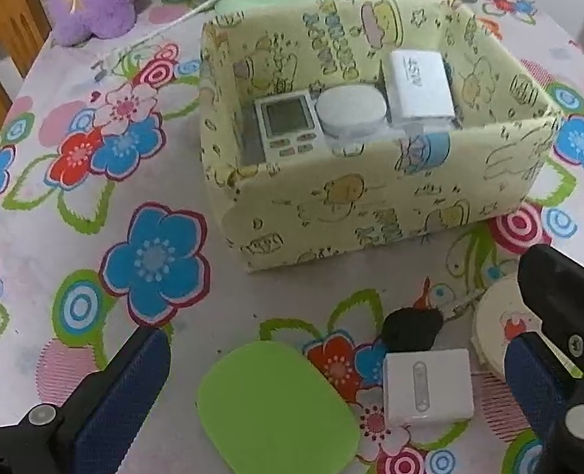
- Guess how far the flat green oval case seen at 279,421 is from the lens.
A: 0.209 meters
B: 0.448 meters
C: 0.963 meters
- A
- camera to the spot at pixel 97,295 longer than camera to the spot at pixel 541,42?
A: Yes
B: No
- B
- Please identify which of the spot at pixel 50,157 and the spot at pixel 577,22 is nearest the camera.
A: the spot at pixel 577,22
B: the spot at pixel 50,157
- B
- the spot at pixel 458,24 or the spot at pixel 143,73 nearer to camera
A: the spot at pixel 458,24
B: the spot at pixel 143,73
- A
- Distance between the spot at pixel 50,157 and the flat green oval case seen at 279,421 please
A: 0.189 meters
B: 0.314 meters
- B
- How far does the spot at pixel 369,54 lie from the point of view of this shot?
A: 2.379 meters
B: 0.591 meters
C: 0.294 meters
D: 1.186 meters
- C
